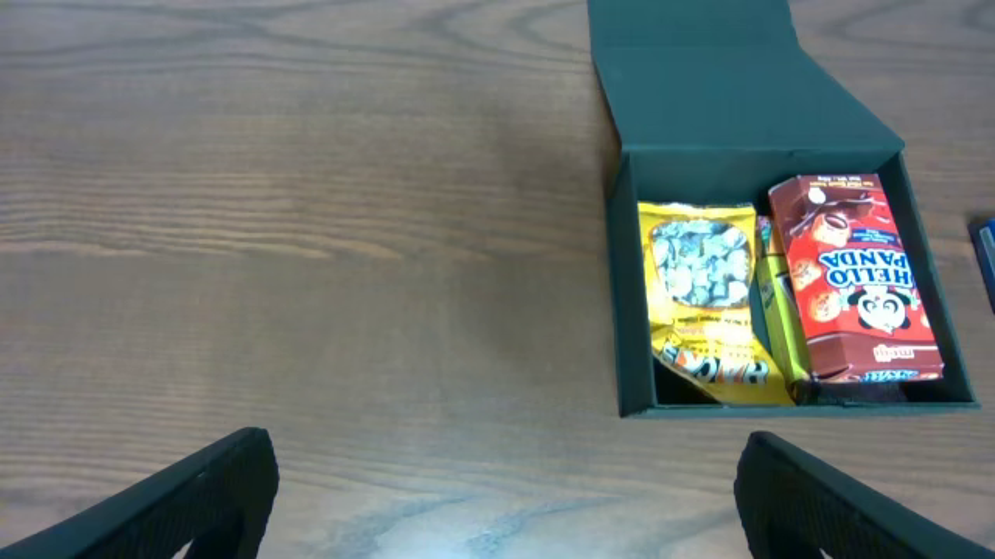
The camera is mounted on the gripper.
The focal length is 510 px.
true width of the red biscuit carton: 0.071 metres.
direct distance the red biscuit carton @ (865, 325)–the yellow candy bag @ (700, 239): 0.119 metres.
farther of the red biscuit carton and the yellow candy bag: The yellow candy bag.
the red biscuit carton longest dimension: 0.145 metres.
